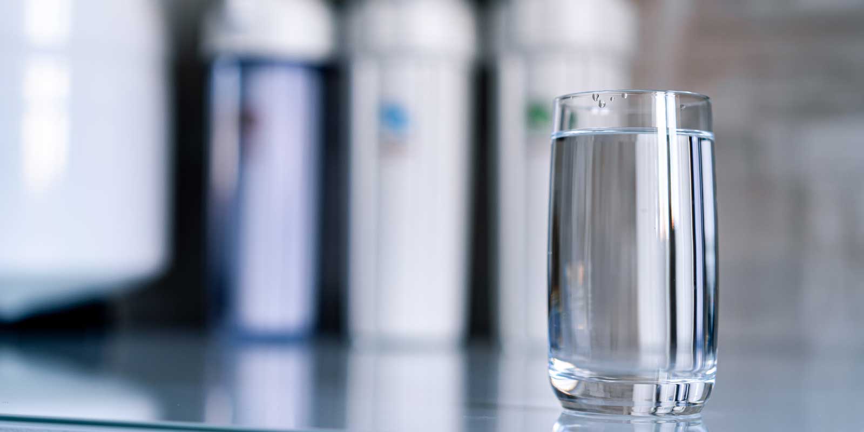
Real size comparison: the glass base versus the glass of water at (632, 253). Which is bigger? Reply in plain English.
In real life, the glass of water.
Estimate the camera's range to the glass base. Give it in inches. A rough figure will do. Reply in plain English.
Roughly 19 inches.
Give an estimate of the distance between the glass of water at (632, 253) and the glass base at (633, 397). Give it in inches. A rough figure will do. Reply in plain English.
Looks like 2 inches.
